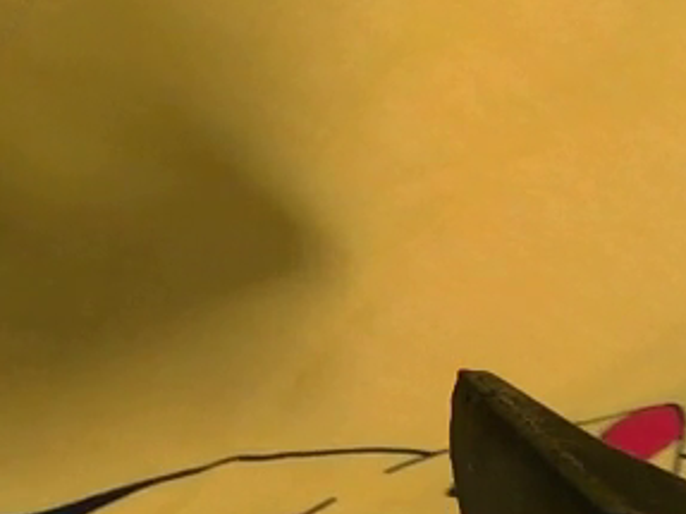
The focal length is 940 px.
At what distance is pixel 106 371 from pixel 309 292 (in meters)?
0.041

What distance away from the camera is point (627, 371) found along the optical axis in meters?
0.243

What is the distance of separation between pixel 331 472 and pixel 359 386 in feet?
0.090

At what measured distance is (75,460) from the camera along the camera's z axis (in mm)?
181

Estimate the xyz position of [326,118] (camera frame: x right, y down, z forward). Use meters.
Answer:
(-0.003, -0.023, 0.156)

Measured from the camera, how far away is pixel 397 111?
162 mm

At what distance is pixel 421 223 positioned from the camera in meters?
0.181

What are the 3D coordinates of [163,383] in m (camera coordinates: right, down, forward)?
(-0.035, 0.024, 0.178)

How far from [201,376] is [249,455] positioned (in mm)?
30

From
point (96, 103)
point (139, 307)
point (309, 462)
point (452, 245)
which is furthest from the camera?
point (309, 462)

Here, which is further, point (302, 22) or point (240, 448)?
point (240, 448)

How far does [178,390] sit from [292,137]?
5.7 cm

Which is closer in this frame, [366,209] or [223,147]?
[223,147]

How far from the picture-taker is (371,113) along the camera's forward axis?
0.159m

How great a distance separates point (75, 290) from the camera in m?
0.155

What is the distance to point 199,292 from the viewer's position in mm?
168

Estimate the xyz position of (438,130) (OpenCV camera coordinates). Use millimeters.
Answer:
(16, -22, 168)

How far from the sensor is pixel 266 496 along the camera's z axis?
0.215 meters

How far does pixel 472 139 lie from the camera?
173 mm

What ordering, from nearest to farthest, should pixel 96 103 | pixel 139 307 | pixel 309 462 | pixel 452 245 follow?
pixel 96 103 < pixel 139 307 < pixel 452 245 < pixel 309 462

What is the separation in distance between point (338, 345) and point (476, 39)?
0.067 metres

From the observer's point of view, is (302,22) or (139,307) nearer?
(302,22)

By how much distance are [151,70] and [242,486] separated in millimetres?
107
